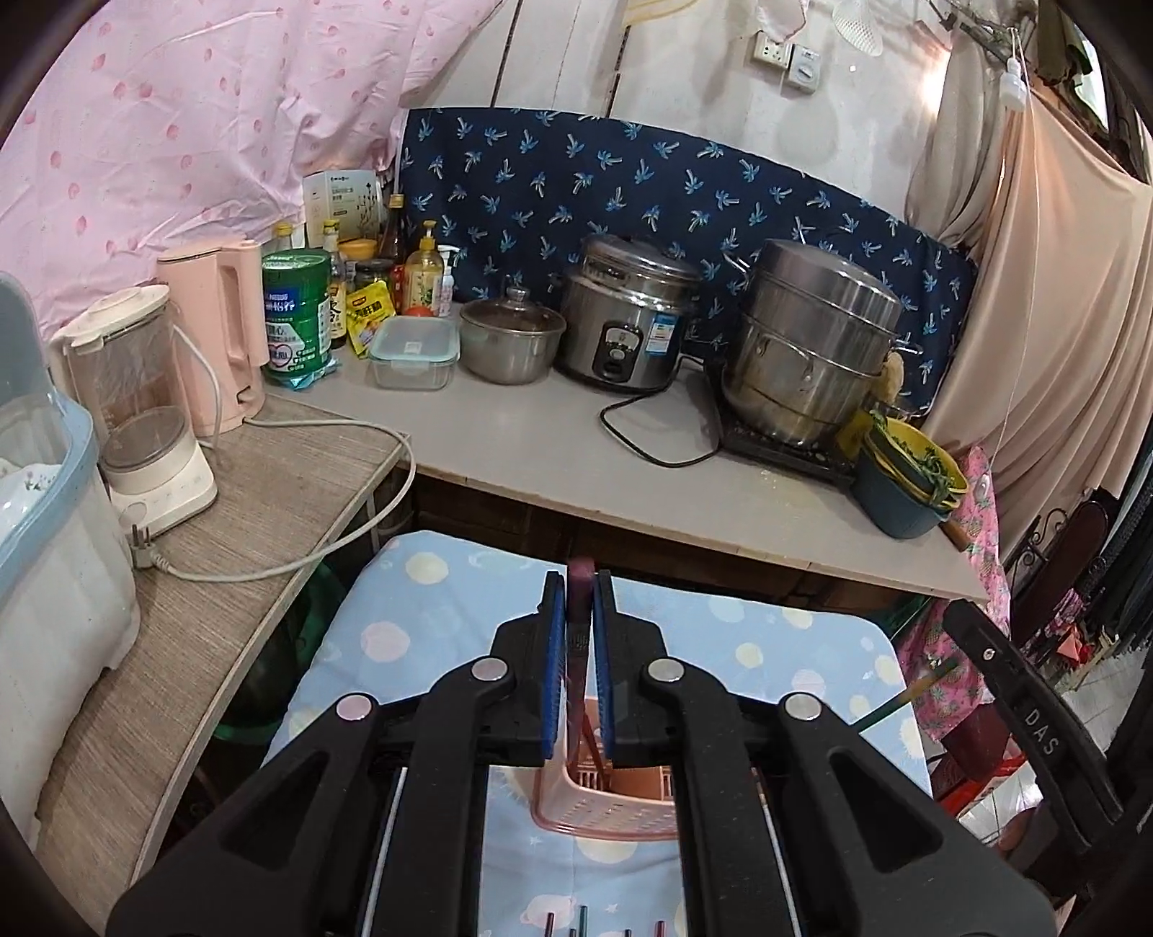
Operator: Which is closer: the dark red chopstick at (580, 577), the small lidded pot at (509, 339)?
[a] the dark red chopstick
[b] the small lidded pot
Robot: a
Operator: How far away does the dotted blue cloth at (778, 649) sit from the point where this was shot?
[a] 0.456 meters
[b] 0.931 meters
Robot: a
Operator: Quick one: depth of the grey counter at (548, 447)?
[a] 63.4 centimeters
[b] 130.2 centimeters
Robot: a
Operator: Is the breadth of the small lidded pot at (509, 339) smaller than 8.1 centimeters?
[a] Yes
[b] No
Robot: b
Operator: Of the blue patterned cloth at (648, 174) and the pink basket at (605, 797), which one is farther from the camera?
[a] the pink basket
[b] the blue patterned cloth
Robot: b
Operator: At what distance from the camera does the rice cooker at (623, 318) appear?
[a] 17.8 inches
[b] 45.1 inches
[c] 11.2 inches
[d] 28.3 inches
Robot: d
